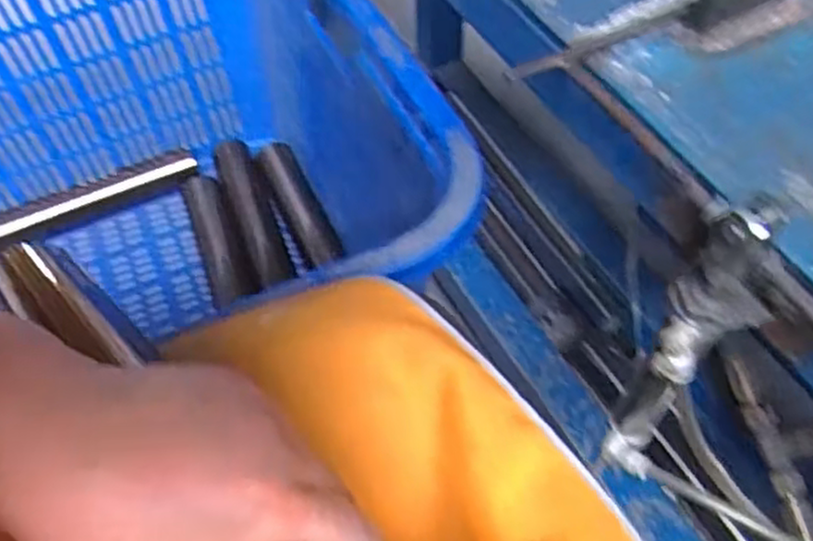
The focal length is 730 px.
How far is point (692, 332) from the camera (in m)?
0.387
